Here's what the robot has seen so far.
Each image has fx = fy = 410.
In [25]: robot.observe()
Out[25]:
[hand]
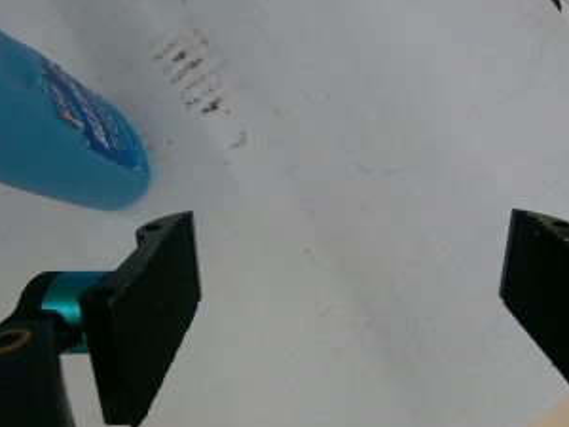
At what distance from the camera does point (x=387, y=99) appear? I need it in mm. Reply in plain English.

In this image, the depth of point (x=387, y=99) is roughly 300 mm.

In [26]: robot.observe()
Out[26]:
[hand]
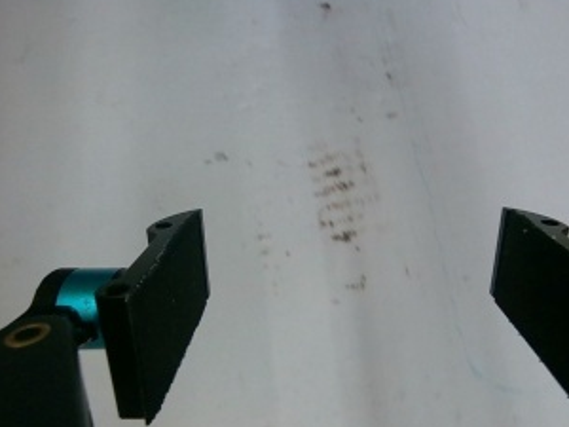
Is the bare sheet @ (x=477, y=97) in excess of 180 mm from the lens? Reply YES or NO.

YES

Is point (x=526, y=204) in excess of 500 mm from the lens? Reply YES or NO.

NO

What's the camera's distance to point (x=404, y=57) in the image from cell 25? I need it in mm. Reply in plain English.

Point (x=404, y=57) in the image from cell 25 sits 303 mm from the camera.

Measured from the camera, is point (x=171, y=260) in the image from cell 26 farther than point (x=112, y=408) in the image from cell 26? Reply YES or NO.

NO

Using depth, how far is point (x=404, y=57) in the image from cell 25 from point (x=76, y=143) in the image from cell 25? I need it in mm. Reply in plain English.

Straight-line distance, point (x=404, y=57) in the image from cell 25 to point (x=76, y=143) in the image from cell 25: 231 mm.

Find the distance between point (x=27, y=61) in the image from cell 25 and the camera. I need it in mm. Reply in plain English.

The photo places point (x=27, y=61) in the image from cell 25 at a depth of 175 mm.

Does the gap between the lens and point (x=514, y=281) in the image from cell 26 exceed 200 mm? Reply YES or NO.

NO

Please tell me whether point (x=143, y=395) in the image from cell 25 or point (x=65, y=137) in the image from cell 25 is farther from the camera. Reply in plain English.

Between point (x=65, y=137) in the image from cell 25 and point (x=143, y=395) in the image from cell 25, the one that lies farther from the camera is point (x=65, y=137) in the image from cell 25.

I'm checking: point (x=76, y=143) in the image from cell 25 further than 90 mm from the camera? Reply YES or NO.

YES

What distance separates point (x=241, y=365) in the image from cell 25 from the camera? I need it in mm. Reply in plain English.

The camera's distance to point (x=241, y=365) in the image from cell 25 comes out to 283 mm.

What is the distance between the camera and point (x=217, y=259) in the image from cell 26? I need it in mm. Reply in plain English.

The scene depth at point (x=217, y=259) in the image from cell 26 is 279 mm.

